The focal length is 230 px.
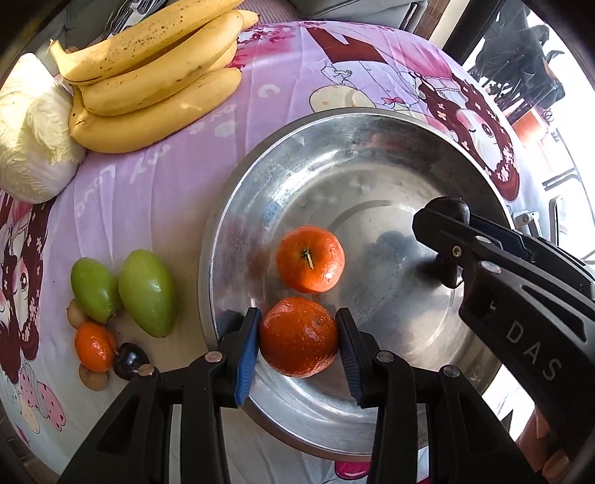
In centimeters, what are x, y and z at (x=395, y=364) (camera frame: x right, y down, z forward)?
(3.5, 3.8, 6.8)

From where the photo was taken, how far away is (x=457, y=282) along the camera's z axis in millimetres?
128

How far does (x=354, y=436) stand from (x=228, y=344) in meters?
0.10

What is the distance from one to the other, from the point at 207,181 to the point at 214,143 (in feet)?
0.11

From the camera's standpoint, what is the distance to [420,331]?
0.451ft

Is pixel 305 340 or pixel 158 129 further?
pixel 158 129

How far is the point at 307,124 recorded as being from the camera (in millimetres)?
123

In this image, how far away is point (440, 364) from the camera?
132 millimetres

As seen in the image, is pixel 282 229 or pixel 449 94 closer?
pixel 282 229

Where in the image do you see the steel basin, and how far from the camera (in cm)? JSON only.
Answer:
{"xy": [260, 178], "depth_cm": 12.3}

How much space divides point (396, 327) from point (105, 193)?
24.8 cm

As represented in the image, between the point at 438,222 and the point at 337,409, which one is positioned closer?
the point at 438,222

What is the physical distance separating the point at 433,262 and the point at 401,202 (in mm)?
51

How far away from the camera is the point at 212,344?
99mm

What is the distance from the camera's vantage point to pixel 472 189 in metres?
0.14

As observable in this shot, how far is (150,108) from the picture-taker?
128 mm

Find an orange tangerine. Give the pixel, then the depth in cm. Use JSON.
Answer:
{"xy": [298, 336], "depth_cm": 9.4}

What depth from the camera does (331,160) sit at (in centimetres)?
14.7

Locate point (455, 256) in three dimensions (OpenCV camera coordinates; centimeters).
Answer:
(6.8, 0.0, 8.0)
